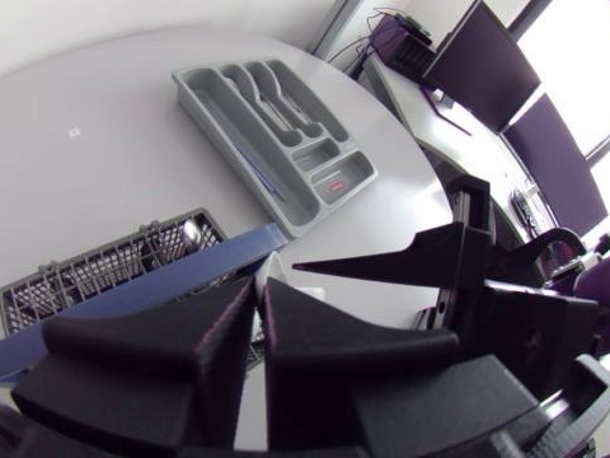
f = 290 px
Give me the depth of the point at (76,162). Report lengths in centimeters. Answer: Approx. 31.3cm.
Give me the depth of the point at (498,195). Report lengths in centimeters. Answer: Approx. 110.6cm.
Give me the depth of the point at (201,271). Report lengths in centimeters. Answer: Approx. 13.5cm.
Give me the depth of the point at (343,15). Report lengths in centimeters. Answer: Approx. 70.2cm.
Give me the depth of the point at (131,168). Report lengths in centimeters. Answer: Approx. 35.8cm.
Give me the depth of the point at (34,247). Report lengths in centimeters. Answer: Approx. 24.0cm.
